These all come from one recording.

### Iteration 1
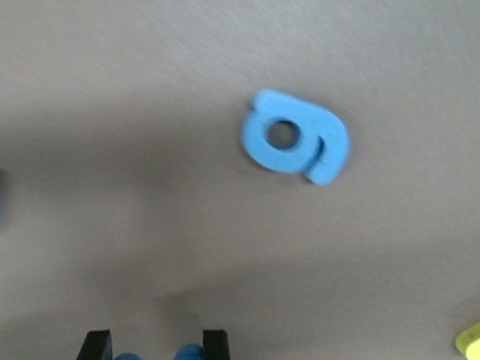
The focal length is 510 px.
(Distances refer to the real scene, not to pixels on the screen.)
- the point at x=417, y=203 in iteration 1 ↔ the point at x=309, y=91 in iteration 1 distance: 5.2cm
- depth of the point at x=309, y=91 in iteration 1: 16.4cm

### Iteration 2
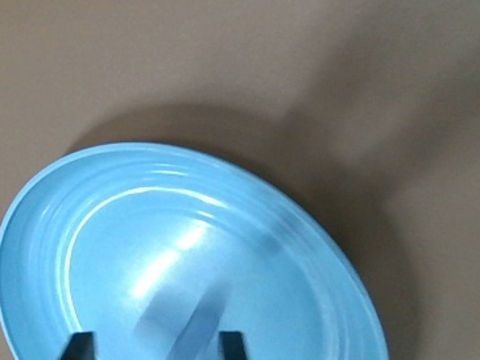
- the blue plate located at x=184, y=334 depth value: 25.3cm
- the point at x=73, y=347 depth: 14.4cm
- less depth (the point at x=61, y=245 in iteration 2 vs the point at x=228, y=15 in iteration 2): The point at x=228, y=15 in iteration 2
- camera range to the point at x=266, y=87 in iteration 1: 16.3cm
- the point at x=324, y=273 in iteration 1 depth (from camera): 17.6cm
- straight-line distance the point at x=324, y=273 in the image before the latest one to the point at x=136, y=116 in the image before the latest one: 8.2cm
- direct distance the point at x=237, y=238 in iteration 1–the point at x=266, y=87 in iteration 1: 5.0cm
